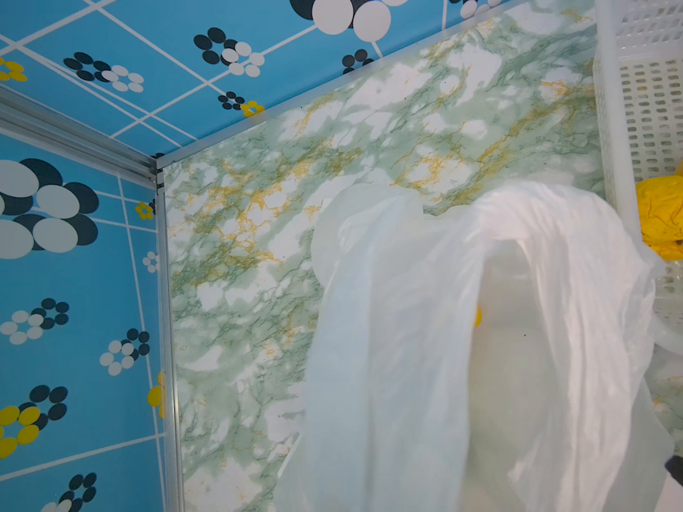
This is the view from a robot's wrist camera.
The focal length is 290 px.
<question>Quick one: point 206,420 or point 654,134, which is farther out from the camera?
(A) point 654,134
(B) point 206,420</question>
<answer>B</answer>
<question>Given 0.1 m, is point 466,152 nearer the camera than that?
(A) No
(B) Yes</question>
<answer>A</answer>
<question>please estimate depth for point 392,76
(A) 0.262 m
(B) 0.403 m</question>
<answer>B</answer>
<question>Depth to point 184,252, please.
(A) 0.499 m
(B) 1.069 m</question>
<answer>A</answer>
